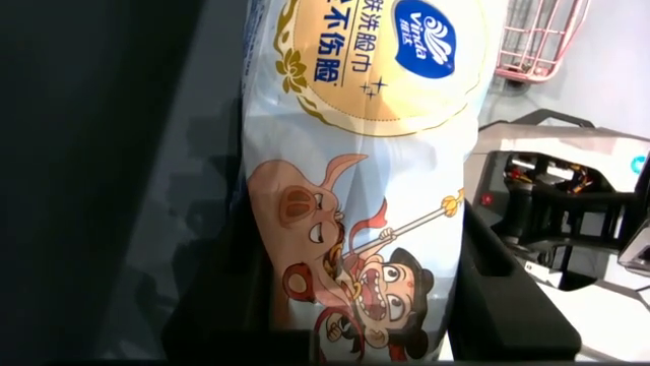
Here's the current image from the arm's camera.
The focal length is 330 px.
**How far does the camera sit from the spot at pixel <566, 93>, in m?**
1.122 metres.

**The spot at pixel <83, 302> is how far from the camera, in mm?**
189 millimetres.

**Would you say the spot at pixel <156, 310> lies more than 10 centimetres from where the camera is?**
Yes.

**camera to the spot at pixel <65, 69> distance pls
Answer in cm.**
20.1 centimetres.

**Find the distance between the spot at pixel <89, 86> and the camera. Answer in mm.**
202 millimetres.

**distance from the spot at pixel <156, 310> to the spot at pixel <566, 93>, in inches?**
53.8 inches.

